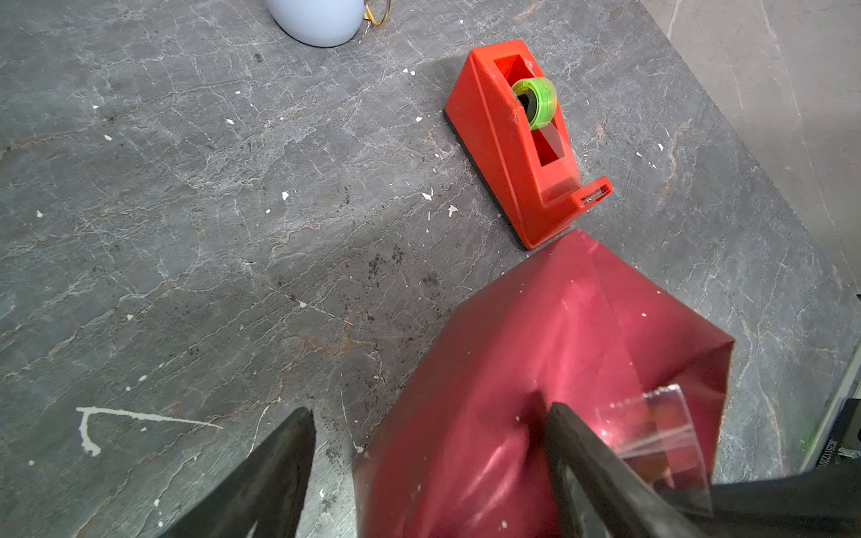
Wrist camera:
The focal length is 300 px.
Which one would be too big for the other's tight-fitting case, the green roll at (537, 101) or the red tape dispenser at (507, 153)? the red tape dispenser
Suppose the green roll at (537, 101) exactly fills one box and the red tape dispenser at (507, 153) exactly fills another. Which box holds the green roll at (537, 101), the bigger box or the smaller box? the smaller box
